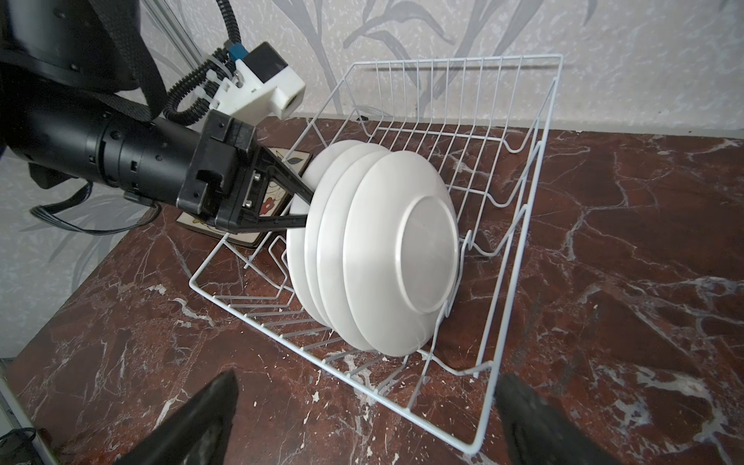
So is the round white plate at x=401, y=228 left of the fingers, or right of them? right
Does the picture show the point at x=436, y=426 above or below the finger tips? below
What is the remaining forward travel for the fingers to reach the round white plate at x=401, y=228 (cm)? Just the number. 14.7
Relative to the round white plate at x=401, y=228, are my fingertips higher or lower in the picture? lower
